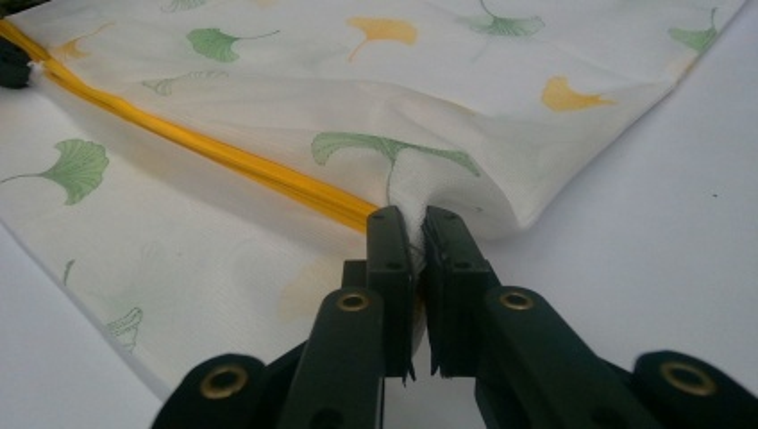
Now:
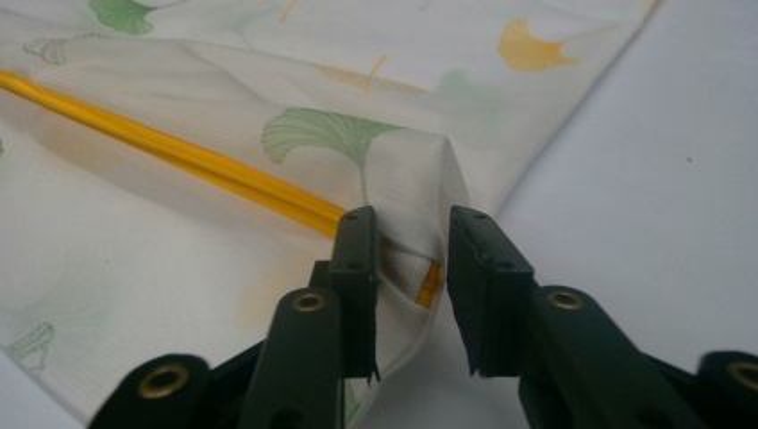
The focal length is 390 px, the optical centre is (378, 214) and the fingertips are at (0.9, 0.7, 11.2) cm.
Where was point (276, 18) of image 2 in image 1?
[344, 58]
